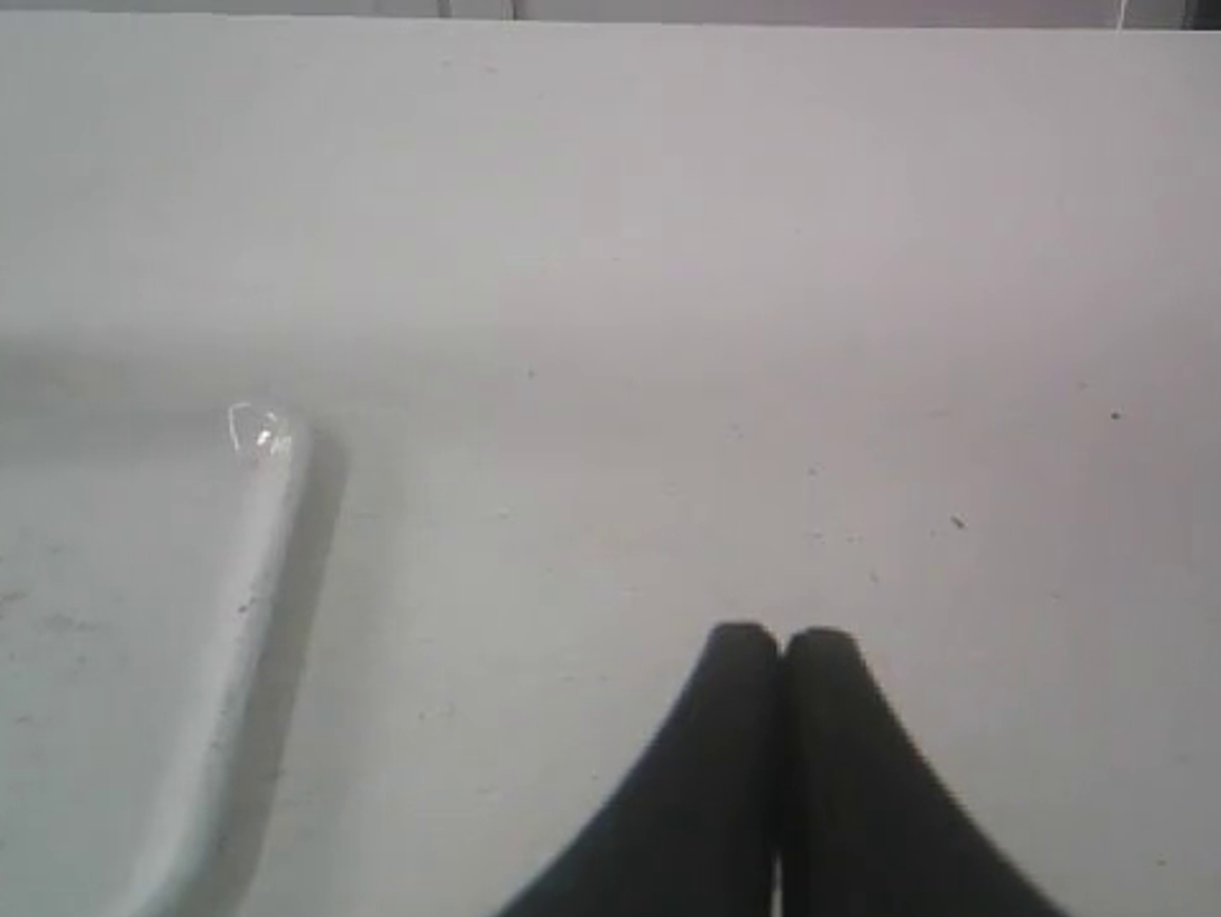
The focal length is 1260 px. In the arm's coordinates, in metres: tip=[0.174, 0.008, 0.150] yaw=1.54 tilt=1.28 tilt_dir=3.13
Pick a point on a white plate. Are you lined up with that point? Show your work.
White plate: pixel (128, 537)
Going straight down, the gripper lands: below the image
Gap right in the image ≈ -0.189 m
Gap up in the image ≈ 0.187 m
Image right, in the arm's axes = (cos(yaw), sin(yaw)) = (cos(1.54), sin(1.54)) = (0.031, 1.000)
Image up, in the arm's axes = (-sin(yaw), cos(yaw)) = (-1.000, 0.031)
Move = gap right × image right + gap up × image up = -0.189 × (0.031, 1.000) + 0.187 × (-1.000, 0.031) = (-0.193, -0.183) m
New position = tip + move = (0.174, 0.008) + (-0.193, -0.183) = (-0.019, -0.175) m
Length of the move = √((-0.193)² + (-0.183)²) = 0.266 m
Lined up (within 0.02 m)? 0.266 ≥ 0.02, so no
